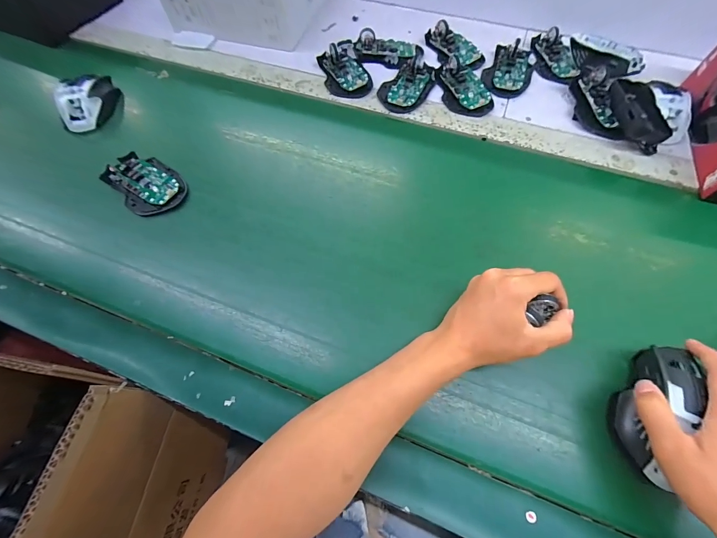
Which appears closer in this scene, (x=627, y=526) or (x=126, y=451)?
(x=627, y=526)

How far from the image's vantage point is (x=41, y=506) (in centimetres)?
21.8

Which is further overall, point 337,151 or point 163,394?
point 337,151

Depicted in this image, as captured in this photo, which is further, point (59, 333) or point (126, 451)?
point (59, 333)

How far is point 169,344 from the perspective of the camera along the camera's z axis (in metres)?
0.335

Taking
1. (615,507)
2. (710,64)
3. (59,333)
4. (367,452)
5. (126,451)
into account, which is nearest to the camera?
(367,452)

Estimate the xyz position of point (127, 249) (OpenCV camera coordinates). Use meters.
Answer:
(-0.289, -0.024, 0.395)

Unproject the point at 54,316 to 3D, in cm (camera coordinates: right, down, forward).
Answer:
(-33.7, 5.3, 34.9)

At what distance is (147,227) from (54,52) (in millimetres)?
466

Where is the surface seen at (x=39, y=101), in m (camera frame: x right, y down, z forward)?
(-0.569, -0.297, 0.562)

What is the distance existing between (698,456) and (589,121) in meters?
0.423

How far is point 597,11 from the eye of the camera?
731 millimetres

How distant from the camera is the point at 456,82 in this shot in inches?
19.17

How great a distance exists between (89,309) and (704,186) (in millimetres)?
751

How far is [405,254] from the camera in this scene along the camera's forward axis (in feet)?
1.273

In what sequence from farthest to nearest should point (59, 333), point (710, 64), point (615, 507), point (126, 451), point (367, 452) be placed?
point (710, 64) → point (59, 333) → point (126, 451) → point (615, 507) → point (367, 452)

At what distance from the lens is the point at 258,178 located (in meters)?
0.429

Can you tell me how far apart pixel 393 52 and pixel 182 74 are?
1.187ft

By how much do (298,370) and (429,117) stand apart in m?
0.401

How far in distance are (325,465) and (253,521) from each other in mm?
57

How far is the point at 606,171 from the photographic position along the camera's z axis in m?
0.427

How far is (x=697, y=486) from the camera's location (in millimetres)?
219

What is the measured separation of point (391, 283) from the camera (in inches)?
14.82
